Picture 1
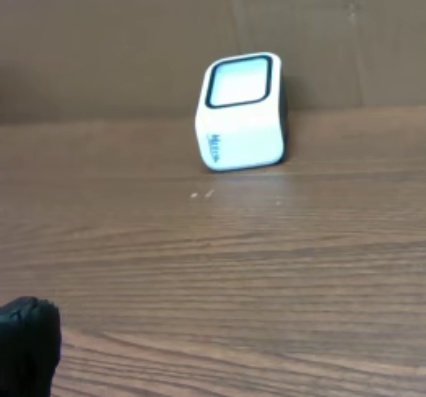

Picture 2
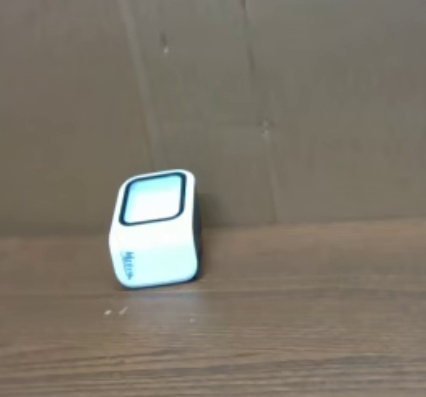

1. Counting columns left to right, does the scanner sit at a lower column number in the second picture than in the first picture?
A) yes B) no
A) yes
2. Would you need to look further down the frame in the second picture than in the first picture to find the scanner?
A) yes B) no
A) yes
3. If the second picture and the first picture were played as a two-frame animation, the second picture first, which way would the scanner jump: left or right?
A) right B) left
A) right
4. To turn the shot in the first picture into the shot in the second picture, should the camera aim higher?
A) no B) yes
B) yes
